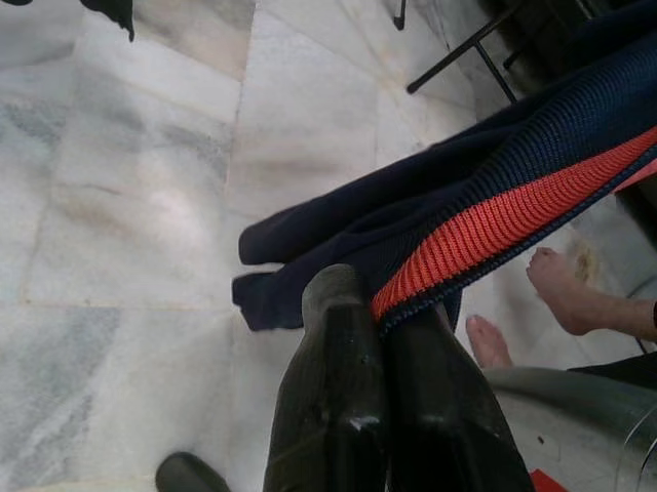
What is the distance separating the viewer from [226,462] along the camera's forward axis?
608 millimetres

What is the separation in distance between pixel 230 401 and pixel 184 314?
0.159 m

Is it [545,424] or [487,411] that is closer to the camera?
[487,411]

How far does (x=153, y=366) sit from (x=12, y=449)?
0.191 metres

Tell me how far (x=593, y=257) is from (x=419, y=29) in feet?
2.567

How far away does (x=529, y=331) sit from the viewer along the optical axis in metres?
0.948

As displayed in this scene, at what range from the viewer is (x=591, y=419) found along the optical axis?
26.9 cm

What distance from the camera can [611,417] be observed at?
0.261 m

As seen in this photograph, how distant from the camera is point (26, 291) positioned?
0.596 m

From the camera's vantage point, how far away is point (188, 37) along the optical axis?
0.836 m

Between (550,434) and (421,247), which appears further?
(550,434)

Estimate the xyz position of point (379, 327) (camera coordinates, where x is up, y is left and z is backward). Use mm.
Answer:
(-14, -8, -68)

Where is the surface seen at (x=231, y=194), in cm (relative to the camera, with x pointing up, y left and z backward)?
(9.5, 18.7, -77.6)

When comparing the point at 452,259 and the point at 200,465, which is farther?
the point at 200,465

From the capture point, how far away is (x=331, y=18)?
1002mm

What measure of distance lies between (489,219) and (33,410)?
2.295 ft

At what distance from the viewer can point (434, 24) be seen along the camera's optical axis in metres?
1.168

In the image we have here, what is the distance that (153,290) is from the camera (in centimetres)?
67.1

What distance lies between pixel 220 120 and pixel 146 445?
0.577 meters

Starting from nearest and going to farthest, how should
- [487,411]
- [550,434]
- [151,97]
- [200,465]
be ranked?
[487,411]
[550,434]
[200,465]
[151,97]

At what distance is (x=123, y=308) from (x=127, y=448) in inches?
8.02

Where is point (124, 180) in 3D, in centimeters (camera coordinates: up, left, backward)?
(10.9, 35.2, -70.3)

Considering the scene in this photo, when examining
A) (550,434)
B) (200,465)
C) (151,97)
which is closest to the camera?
(550,434)
